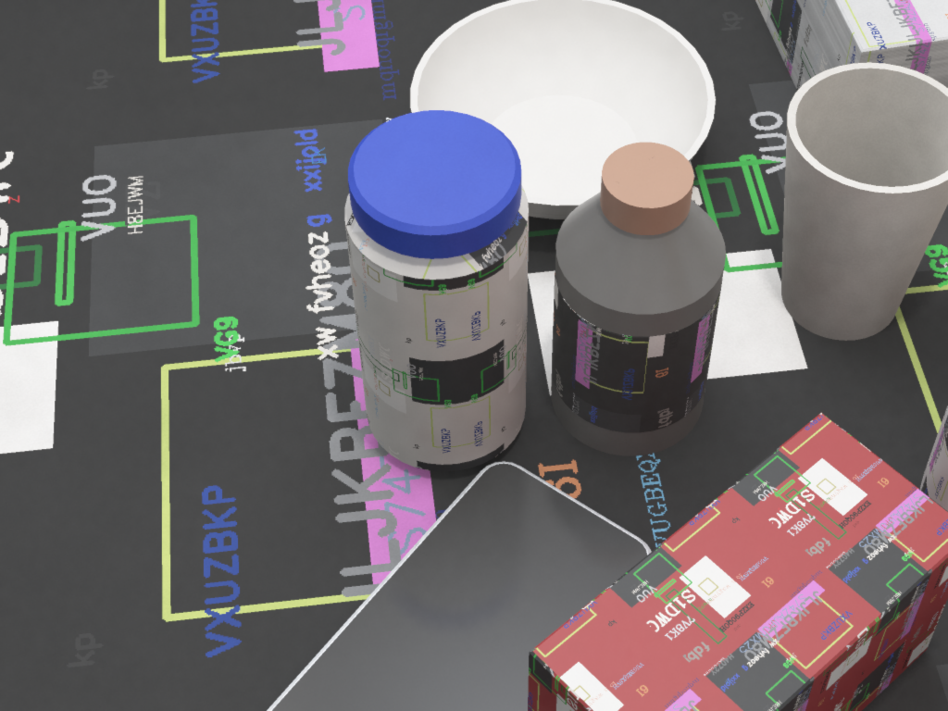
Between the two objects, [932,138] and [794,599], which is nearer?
[794,599]

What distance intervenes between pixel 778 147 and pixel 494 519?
0.229m

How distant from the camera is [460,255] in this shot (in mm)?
527

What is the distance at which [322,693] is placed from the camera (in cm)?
55.5

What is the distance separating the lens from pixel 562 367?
0.606 m

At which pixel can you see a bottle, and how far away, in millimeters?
(635,305), 556 millimeters

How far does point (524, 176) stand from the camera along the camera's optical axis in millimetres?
706

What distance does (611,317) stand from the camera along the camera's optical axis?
0.562 metres

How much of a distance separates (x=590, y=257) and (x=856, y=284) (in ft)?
0.397

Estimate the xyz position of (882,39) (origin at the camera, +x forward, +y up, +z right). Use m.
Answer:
(0.660, 0.125, 0.161)

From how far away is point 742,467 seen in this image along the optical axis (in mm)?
618

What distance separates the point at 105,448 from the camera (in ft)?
2.061

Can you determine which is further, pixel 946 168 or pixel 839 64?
pixel 839 64

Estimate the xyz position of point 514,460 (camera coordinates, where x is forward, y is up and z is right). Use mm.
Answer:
(622, -39, 15)

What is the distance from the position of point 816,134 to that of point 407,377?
18.5cm

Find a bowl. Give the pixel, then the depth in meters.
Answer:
(569, 89), 0.736 meters

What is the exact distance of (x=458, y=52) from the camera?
28.37 inches

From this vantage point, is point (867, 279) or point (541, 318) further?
point (541, 318)

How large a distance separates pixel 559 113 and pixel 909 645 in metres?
0.291
